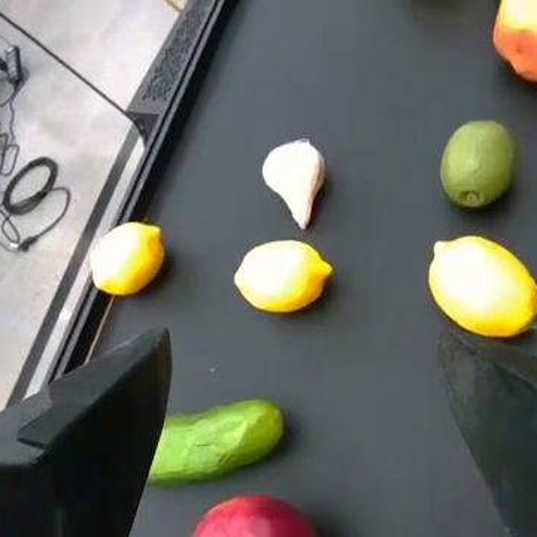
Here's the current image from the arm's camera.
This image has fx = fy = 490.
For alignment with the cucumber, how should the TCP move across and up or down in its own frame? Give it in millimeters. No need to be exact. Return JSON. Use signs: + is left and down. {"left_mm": 40, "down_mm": 153}
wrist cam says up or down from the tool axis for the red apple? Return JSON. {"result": "down"}
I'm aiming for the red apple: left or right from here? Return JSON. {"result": "left"}
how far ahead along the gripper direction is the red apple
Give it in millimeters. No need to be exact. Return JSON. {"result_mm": 100}
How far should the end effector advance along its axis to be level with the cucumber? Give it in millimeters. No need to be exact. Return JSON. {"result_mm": 159}
